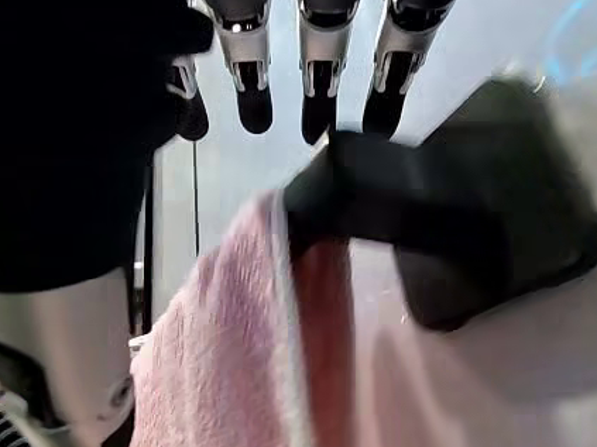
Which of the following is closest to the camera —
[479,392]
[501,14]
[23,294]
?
[23,294]

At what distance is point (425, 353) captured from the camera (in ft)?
0.574

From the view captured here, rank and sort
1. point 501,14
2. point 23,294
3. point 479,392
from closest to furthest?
1. point 23,294
2. point 479,392
3. point 501,14

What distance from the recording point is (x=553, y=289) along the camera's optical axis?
0.139m

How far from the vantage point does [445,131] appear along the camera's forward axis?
19.2 centimetres

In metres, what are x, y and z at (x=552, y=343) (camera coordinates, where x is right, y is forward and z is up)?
(0.077, 0.134, -0.036)

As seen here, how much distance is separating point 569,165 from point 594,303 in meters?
0.045

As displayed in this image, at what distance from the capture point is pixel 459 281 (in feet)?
0.530

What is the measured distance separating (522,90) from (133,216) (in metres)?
0.155

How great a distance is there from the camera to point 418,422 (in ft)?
0.552

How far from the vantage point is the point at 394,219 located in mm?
145

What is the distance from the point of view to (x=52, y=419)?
69 mm

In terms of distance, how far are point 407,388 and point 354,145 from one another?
102mm

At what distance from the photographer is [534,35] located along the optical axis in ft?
0.581

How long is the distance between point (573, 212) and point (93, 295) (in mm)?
135

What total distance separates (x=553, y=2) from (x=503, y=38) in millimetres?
21

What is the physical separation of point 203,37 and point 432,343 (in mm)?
145

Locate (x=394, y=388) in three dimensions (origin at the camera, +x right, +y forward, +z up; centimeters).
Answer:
(4.1, 18.4, -7.0)

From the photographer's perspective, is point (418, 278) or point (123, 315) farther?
point (418, 278)

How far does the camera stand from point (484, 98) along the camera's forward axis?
0.600 feet

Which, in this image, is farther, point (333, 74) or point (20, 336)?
point (333, 74)

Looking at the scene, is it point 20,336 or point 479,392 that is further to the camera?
point 479,392

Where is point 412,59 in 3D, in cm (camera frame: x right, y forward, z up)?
(3.6, 15.0, 5.1)
